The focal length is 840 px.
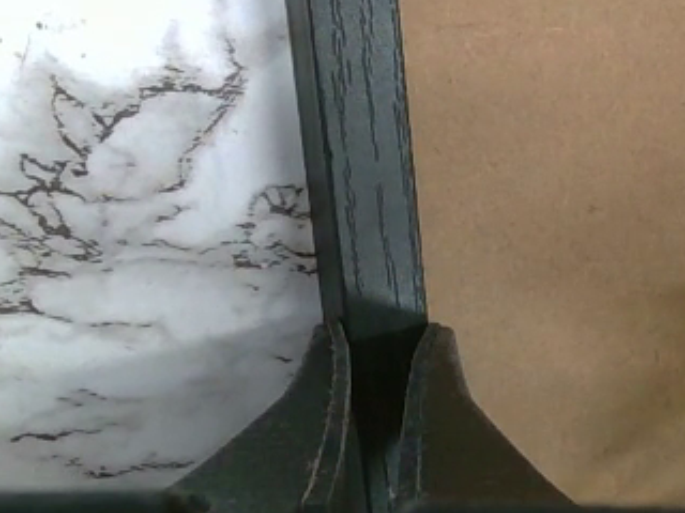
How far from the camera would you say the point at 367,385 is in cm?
13.6

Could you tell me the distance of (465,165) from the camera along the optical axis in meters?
0.15

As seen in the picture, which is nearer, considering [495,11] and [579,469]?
[495,11]

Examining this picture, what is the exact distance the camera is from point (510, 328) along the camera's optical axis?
0.16 m

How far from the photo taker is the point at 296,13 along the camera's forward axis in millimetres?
136

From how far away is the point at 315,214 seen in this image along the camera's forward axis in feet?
0.47

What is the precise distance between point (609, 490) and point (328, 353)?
0.08m

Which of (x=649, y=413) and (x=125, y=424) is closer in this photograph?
(x=125, y=424)

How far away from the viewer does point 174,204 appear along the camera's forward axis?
0.15 metres

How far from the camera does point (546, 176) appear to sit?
15.5cm

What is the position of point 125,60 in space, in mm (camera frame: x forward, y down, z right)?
(140, -32, -35)

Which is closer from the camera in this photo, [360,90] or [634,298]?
[360,90]

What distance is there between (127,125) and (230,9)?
2.6 cm

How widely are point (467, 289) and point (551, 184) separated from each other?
0.03 m

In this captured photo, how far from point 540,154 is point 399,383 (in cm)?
5.0

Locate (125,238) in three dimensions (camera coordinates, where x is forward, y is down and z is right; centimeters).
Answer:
(14.4, -0.3, -3.6)

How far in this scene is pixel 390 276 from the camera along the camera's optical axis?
14.2 centimetres

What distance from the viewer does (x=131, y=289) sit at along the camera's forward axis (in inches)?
5.75

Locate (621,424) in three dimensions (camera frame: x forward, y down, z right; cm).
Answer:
(16.9, 3.5, 5.8)

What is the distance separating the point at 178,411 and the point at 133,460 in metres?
0.01

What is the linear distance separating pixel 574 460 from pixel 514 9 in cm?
8.9
